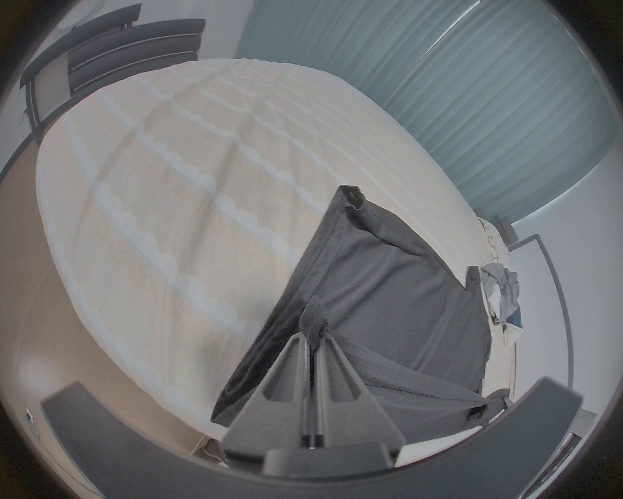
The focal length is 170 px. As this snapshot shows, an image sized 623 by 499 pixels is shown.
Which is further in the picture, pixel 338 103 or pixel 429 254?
pixel 338 103

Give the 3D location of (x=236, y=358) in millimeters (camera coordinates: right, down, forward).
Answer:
(-55, 80, 105)

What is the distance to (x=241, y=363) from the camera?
104 mm

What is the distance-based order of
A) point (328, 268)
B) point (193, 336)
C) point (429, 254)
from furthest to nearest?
point (429, 254)
point (328, 268)
point (193, 336)

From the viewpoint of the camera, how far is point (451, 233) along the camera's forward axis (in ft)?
1.355

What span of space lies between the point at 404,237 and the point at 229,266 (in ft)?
0.788

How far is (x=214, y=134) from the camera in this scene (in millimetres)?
172

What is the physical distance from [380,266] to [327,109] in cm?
42.0

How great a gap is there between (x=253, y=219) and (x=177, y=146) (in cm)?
13.3

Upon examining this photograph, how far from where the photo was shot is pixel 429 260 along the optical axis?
0.858 feet

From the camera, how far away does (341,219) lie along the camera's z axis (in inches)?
7.95

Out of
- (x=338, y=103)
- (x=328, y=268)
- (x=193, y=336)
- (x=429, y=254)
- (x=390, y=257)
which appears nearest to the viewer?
(x=193, y=336)

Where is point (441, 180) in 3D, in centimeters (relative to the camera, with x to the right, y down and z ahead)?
(63.8, -34.0, 66.0)

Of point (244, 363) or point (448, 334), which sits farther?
point (448, 334)

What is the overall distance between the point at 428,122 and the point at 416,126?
0.347 ft

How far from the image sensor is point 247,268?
13.6cm

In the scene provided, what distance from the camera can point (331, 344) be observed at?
0.072m

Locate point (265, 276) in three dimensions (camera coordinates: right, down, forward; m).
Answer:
(-0.039, 0.023, 0.140)

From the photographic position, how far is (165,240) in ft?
0.358

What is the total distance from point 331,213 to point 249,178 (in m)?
0.103

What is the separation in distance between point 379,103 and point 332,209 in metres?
1.507

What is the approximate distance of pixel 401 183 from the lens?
1.174 ft

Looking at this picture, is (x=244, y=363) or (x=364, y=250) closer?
(x=244, y=363)
